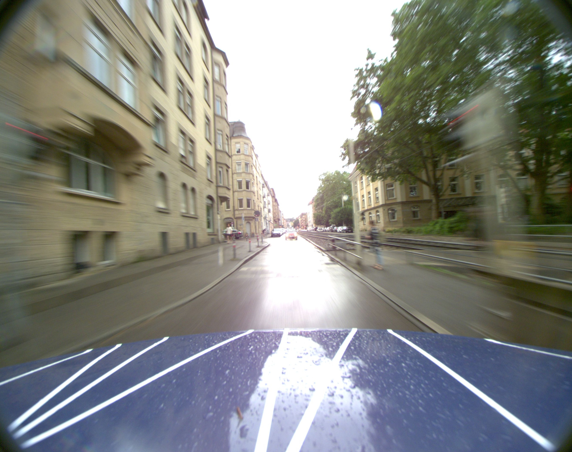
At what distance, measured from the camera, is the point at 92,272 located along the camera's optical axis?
257 inches

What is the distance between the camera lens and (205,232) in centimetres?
1534

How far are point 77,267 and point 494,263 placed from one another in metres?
10.3

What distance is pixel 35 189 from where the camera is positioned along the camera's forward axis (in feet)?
9.33

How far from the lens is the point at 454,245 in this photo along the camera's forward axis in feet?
47.1

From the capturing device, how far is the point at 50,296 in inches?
196

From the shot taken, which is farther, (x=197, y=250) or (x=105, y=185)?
(x=197, y=250)

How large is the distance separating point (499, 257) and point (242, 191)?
3454 centimetres

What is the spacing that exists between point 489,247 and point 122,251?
34.2 ft

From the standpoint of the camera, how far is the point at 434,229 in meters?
23.7

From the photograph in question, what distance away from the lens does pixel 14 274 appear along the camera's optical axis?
466 centimetres

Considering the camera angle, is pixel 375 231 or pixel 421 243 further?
pixel 375 231

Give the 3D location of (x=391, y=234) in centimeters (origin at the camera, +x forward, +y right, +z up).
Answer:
(2993, 1553, -101)

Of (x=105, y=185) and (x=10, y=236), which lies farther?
(x=105, y=185)

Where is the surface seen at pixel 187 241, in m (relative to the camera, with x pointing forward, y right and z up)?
(12.68, -6.31, -0.82)

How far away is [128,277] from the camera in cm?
669

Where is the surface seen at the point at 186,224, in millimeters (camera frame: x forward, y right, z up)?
(12535, -6294, 255)

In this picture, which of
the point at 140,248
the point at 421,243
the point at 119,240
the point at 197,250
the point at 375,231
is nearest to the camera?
the point at 119,240

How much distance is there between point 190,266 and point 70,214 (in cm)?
400

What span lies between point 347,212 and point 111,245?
53.9 meters

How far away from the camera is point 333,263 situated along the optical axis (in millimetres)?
10601

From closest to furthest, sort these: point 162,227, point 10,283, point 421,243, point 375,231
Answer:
point 10,283 < point 162,227 < point 421,243 < point 375,231

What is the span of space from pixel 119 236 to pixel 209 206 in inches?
379
